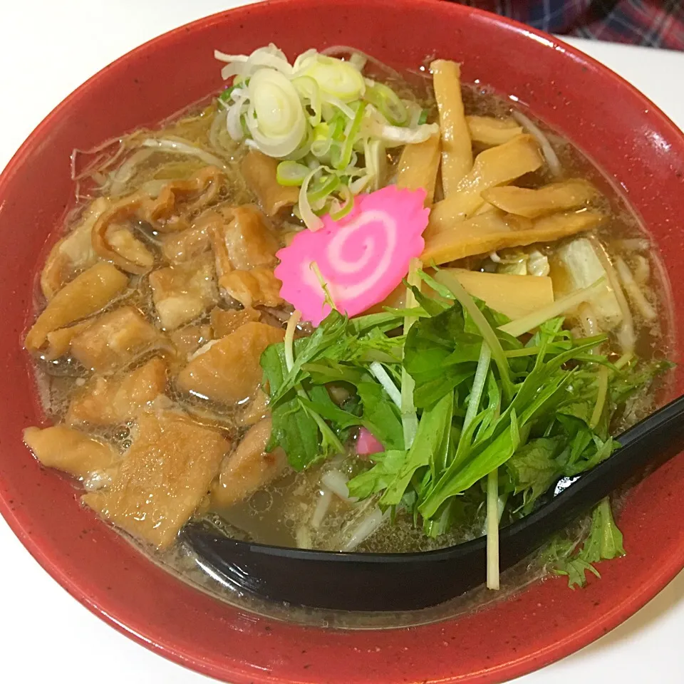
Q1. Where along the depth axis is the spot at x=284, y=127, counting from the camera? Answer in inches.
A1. 10.5

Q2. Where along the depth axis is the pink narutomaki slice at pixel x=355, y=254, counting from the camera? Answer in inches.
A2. 10.2

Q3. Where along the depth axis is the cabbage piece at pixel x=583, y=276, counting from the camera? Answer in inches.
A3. 10.5

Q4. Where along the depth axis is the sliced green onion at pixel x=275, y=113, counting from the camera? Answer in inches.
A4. 10.5

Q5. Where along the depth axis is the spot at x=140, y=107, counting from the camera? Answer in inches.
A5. 11.4

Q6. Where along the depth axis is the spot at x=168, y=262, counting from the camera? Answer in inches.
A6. 10.8

